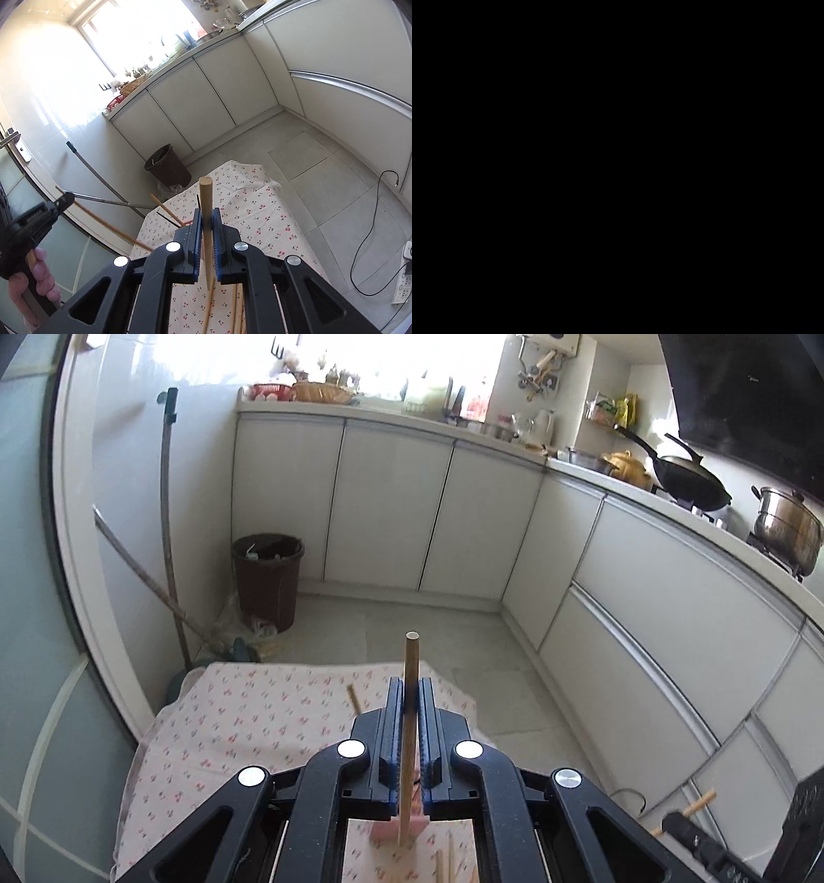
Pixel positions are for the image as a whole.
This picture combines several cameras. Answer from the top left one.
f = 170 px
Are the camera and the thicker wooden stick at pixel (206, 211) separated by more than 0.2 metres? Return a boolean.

false

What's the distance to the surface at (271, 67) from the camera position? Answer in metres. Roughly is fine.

0.90 metres.

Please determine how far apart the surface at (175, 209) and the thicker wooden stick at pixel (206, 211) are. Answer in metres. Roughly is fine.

Close to 0.57 metres.

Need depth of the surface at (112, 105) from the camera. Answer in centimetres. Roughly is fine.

Somewhere near 119 centimetres.

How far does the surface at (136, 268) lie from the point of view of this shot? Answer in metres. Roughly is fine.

It's roughly 0.07 metres from the lens.

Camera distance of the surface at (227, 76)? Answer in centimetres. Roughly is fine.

Roughly 109 centimetres.

